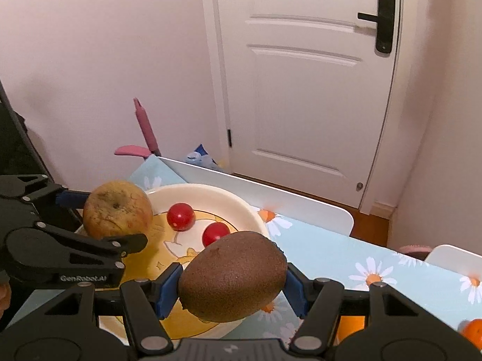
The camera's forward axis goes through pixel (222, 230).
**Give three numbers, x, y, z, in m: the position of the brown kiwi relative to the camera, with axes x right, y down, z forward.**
(0.004, 0.031, 0.116)

